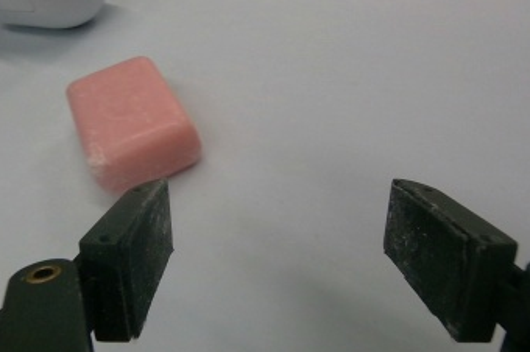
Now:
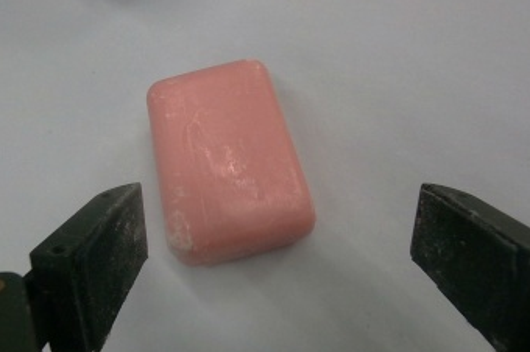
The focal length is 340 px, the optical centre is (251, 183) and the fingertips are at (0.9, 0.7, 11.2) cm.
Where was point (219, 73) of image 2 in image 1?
[117, 67]
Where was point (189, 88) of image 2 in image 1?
[96, 78]
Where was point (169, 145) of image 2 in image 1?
[84, 111]
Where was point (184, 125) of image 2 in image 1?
[94, 98]
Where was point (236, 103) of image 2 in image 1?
[131, 80]
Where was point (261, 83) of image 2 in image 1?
[149, 67]
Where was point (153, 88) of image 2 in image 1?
[70, 84]
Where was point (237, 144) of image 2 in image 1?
[134, 100]
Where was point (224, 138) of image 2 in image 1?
[124, 99]
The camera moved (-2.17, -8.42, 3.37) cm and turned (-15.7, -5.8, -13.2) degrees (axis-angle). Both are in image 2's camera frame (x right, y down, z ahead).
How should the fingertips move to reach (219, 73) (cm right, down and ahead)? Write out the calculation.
Same point in image 1: (117, 67)
Lens distortion: small
Corrected for the turn = (117, 67) rotated by (15.7, 5.8, 13.2) degrees = (182, -73)
Shift in y = -73 - 73 = -146 px
Pixels from centre = -73 - 183 = -256 px
Depth = (focal length * move down - pixels from centre * move ahead) / shift = (340 * (-8.42) - (-256) * 3.37) / (-146) = (-2862.8 - (-862.72)) / (-146) = -2000.08 / (-146) = 13.7 cm
Right of the camera = (x - centre x) * depth / focal length = (219 - 251) * 13.7 / 340 = -1.3 cm
Down from the camera = (y - centre y) * depth / focal length = (73 - 183) * 13.7 / 340 = -4.4 cm
Offset = (right, down, depth) - fingertips = (-1.3, -4.4, 13.7) - (0.9, 0.7, 11.2) = (-2.2, -5.1, 2.5) cm
Would closing now pinch that exact spot? no
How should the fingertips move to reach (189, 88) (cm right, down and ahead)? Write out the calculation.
Same point in image 1: (96, 78)
Lens distortion: small
Corrected for the turn = (96, 78) rotated by (15.7, 5.8, 13.2) degrees = (158, -64)
Shift in y = -64 - 88 = -152 px
Pixels from centre = -64 - 183 = -247 px
Depth = (focal length * move down - pixels from centre * move ahead) / shift = (340 * (-8.42) - (-247) * 3.37) / (-152) = (-2862.8 - (-832.39)) / (-152) = -2030.41 / (-152) = 13.4 cm
Right of the camera = (x - centre x) * depth / focal length = (189 - 251) * 13.4 / 340 = -2.4 cm
Down from the camera = (y - centre y) * depth / focal length = (88 - 183) * 13.4 / 340 = -3.7 cm
Offset = (right, down, depth) - fingertips = (-2.4, -3.7, 13.4) - (0.9, 0.7, 11.2) = (-3.3, -4.4, 2.2) cm
Would closing now pinch that exact spot? no
